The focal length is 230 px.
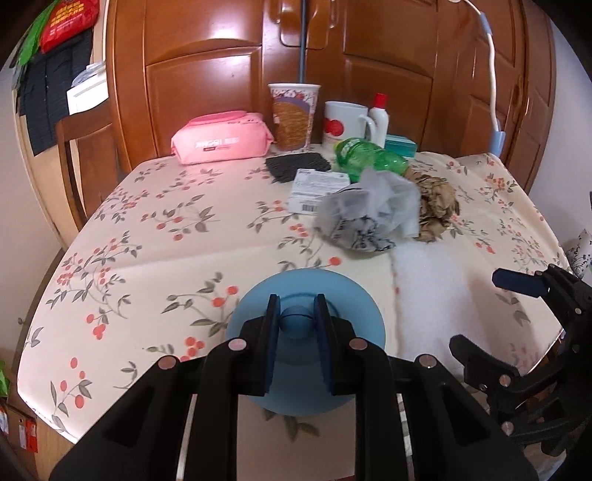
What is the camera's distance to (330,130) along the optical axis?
1.224 feet

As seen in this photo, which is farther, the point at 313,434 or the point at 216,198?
the point at 216,198

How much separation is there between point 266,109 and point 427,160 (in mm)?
370

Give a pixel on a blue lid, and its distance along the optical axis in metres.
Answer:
[355,307], 0.124 metres

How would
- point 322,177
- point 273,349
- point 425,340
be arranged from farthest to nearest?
point 322,177, point 425,340, point 273,349

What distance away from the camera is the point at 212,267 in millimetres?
187

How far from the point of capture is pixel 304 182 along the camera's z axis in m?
0.262

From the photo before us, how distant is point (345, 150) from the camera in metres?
0.281

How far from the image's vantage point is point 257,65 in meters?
0.323

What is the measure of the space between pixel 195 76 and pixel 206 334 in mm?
441

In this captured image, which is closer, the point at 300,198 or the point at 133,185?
the point at 300,198

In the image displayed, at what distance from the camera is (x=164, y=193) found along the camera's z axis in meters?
0.287

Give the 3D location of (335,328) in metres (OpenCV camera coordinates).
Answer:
(0.019, 0.035, 0.092)

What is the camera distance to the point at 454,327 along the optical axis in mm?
141

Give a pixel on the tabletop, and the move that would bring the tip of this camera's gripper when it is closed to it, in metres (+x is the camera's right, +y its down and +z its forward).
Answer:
(155, 237), offset (-0.147, -0.044, 0.084)

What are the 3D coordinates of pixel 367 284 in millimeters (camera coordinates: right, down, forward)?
(61, 32, 176)

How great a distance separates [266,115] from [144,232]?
322mm

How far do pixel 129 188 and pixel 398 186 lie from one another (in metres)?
0.392

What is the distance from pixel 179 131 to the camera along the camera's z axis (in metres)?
0.311
